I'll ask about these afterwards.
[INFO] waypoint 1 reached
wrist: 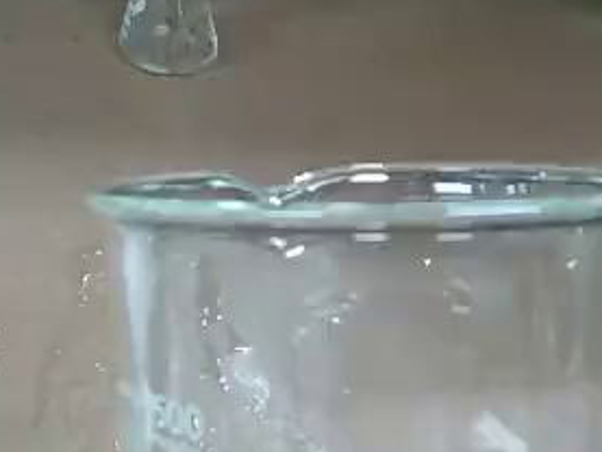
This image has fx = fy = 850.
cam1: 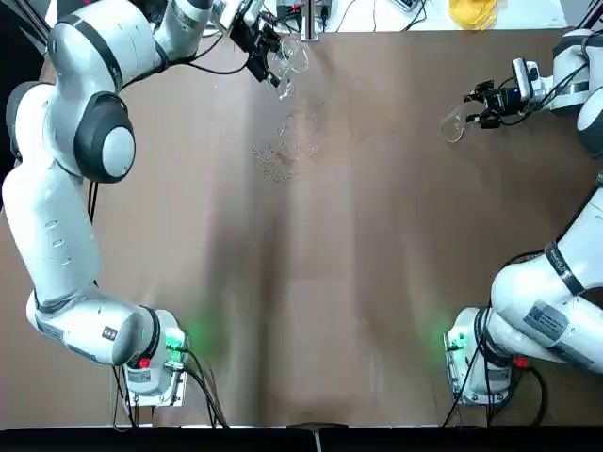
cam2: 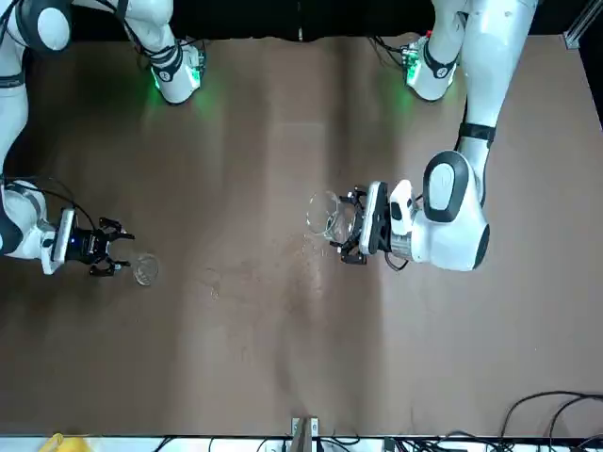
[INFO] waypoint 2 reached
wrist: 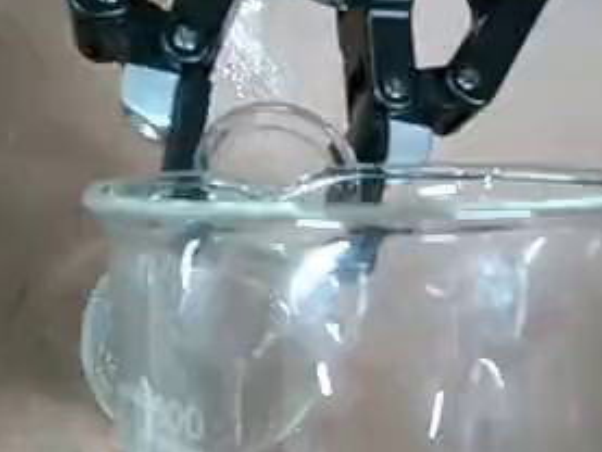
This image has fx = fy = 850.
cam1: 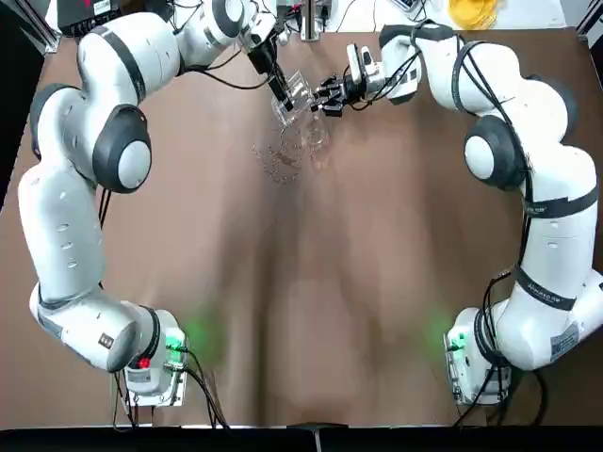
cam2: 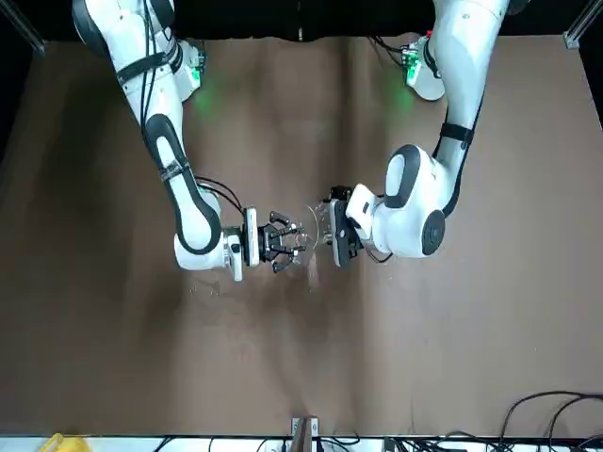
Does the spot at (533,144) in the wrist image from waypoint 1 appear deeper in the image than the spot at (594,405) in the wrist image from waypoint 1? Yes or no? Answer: Yes.
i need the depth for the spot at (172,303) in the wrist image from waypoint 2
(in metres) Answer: 0.152 meters.
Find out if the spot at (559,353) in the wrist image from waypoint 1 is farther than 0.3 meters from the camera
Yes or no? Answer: No.
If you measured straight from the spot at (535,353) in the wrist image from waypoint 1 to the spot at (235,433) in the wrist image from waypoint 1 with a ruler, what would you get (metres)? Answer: Straight line: 0.063 meters.
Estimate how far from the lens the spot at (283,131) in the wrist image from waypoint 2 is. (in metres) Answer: Looks like 0.423 meters.
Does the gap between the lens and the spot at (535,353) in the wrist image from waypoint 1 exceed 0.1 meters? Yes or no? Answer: Yes.
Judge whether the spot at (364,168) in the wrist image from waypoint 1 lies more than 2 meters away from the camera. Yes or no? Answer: No.
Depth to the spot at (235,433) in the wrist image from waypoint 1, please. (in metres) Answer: The depth is 0.160 meters.
